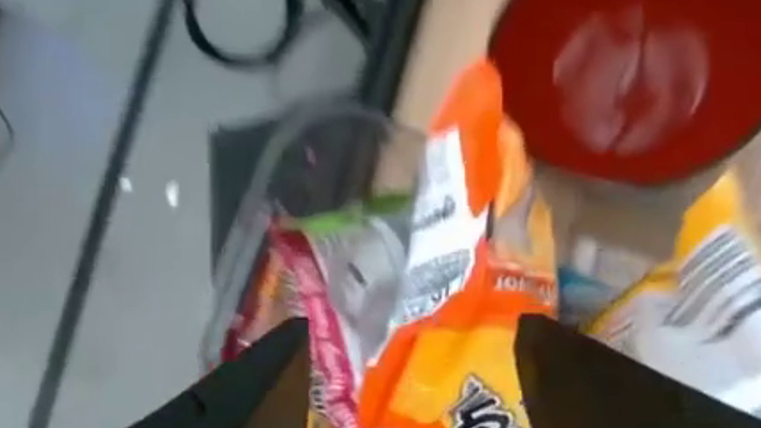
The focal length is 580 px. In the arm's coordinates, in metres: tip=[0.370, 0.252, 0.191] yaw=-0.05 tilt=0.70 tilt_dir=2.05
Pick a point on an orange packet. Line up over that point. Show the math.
Orange packet: at (479, 325)
Spot straight below the gripper: (460, 343)
Offset right in the image: about 0.004 m
Offset up in the image: about 0.005 m
Image right, in the arm's axes = (cos(yaw), sin(yaw)) = (cos(-0.05), sin(-0.05)) = (0.999, -0.050)
Image up, in the arm's axes = (-sin(yaw), cos(yaw)) = (0.050, 0.999)
Move = offset right * image right + offset up * image up = 0.004 * (0.999, -0.050) + 0.005 * (0.050, 0.999) = (0.004, 0.005) m
Goal = tip + move = (0.370, 0.252) + (0.004, 0.005) = (0.374, 0.257) m
Length of the move = sqrt(0.004^2 + 0.005^2) = 0.006 m
Lined up before moving (within 0.02 m)? 0.006 < 0.02, so yes
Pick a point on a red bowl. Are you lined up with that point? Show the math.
Red bowl: at (644, 50)
Spot straight below the gripper: (460, 343)
Offset right in the image: about 0.062 m
Offset up in the image: about 0.130 m
Image right, in the arm's axes = (cos(yaw), sin(yaw)) = (cos(-0.05), sin(-0.05)) = (0.999, -0.050)
Image up, in the arm's axes = (-sin(yaw), cos(yaw)) = (0.050, 0.999)
Move = offset right * image right + offset up * image up = 0.062 * (0.999, -0.050) + 0.130 * (0.050, 0.999) = (0.068, 0.127) m
Goal = tip + move = (0.370, 0.252) + (0.068, 0.127) = (0.438, 0.379) m
Length of the move = sqrt(0.068^2 + 0.127^2) = 0.144 m
Lined up (within 0.02 m)? 0.144 >= 0.02, so no
